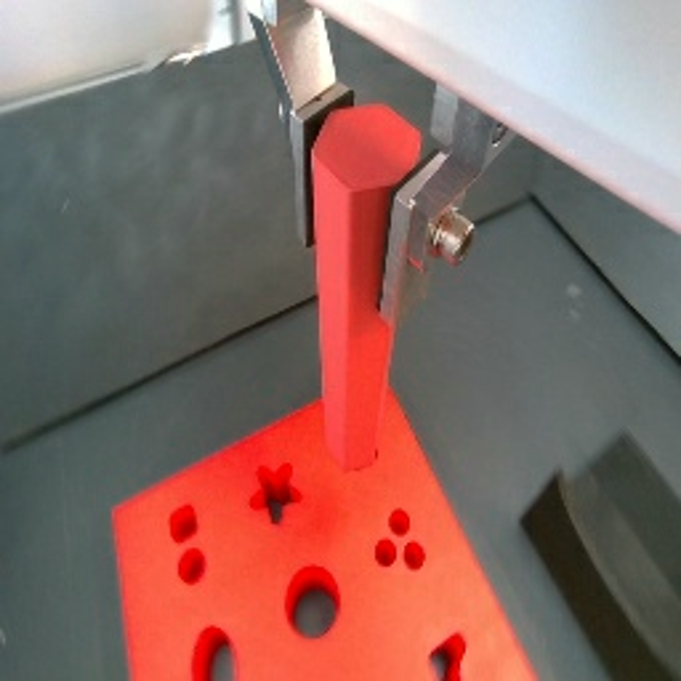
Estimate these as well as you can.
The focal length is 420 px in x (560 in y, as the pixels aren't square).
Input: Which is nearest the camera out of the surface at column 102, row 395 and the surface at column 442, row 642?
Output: Between the surface at column 102, row 395 and the surface at column 442, row 642, the one closer to the camera is the surface at column 442, row 642.
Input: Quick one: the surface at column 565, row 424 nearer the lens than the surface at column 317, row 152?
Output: No.
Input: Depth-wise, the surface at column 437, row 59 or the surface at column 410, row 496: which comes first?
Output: Between the surface at column 437, row 59 and the surface at column 410, row 496, the one more in the foreground is the surface at column 437, row 59.
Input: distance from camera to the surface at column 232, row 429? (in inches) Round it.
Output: The surface at column 232, row 429 is at a depth of 16 inches.
